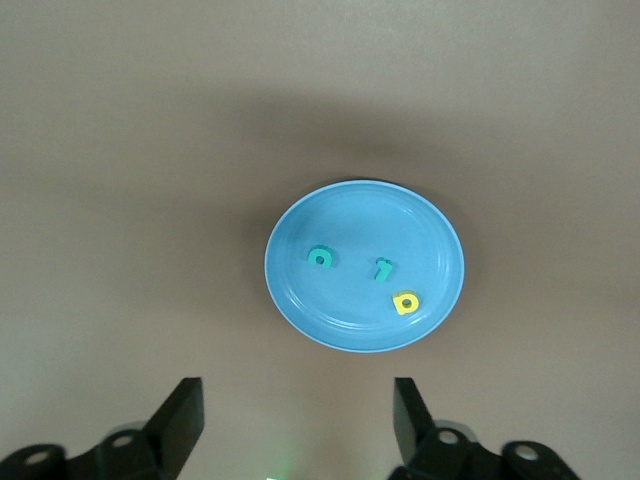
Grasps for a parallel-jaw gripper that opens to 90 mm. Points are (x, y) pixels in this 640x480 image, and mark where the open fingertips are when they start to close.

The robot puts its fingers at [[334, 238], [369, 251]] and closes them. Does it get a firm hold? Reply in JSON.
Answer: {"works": false, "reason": "misses"}

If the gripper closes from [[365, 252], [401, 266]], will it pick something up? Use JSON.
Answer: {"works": true}

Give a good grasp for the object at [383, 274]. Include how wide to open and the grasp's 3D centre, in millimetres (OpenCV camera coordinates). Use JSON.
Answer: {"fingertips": [[362, 262], [395, 275]], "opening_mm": 38, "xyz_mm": [59, 26, 406]}

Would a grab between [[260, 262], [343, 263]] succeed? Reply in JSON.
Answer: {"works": true}

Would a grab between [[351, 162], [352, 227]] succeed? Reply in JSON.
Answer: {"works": true}

